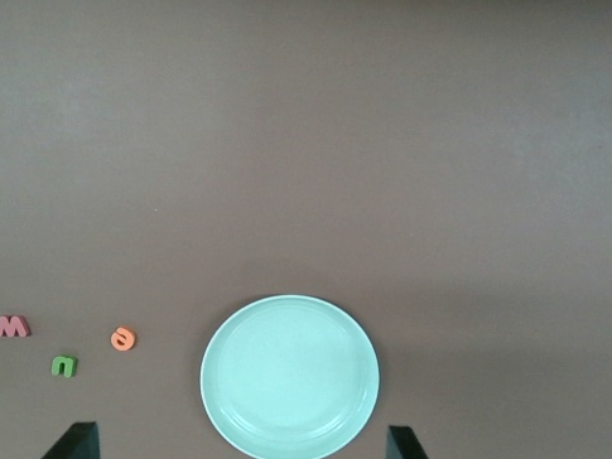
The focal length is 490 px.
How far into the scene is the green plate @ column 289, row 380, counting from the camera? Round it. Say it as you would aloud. fifty-five centimetres
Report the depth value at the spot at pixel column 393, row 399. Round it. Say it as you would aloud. fifty-seven centimetres
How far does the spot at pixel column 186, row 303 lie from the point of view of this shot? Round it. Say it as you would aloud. fifty-four centimetres
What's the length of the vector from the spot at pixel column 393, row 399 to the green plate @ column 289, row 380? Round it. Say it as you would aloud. twelve centimetres
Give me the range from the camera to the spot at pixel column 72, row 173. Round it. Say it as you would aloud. fifty-two centimetres
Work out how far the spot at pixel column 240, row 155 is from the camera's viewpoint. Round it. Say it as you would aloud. fifty-three centimetres
